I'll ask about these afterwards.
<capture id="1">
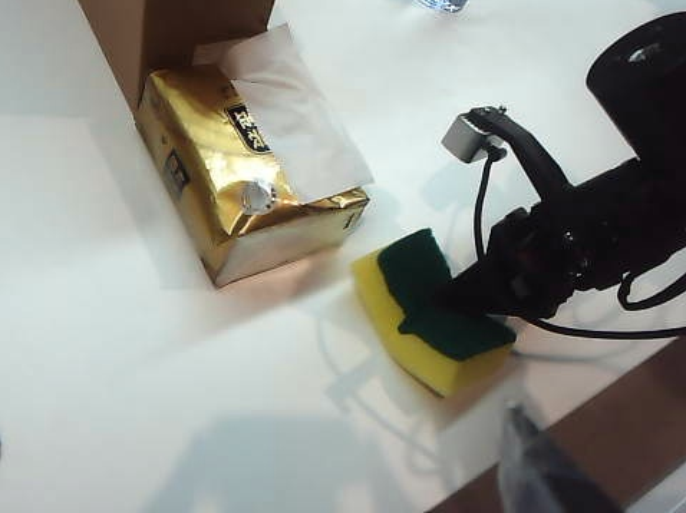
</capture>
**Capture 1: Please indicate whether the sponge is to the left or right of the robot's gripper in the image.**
Right

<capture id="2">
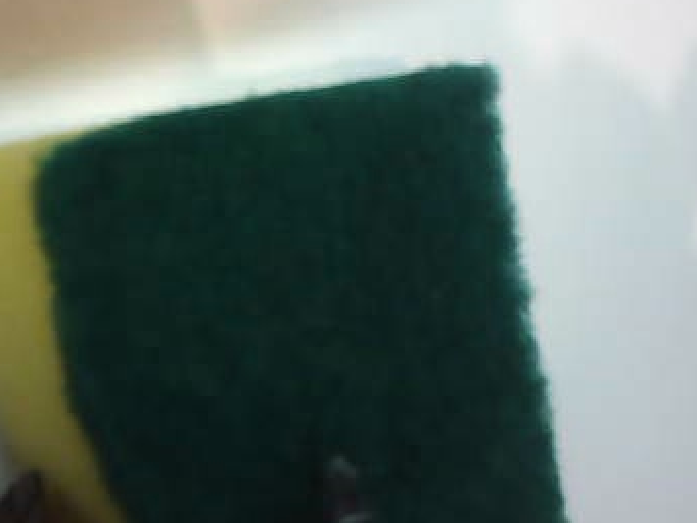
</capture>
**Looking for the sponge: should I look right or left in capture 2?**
Left

